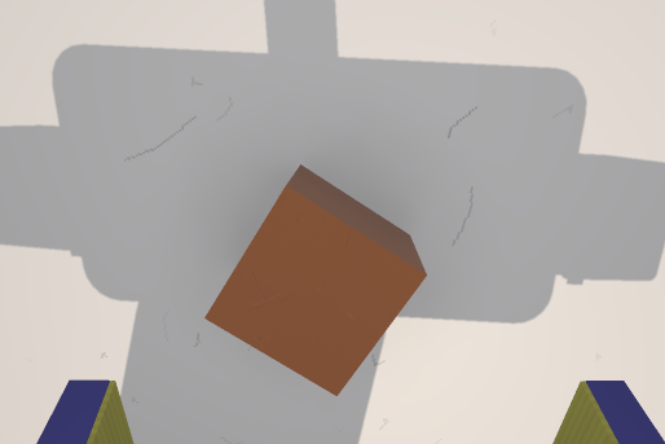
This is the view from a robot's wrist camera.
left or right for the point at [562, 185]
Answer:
For the point at [562, 185], it's right.
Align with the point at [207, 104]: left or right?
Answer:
Looks like left.
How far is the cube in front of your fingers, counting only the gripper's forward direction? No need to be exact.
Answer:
It's 4 cm.
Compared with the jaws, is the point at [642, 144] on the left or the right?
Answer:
For the point at [642, 144], it's right.
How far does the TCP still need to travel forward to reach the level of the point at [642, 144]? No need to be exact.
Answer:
Roughly 8 cm ahead of the tips.
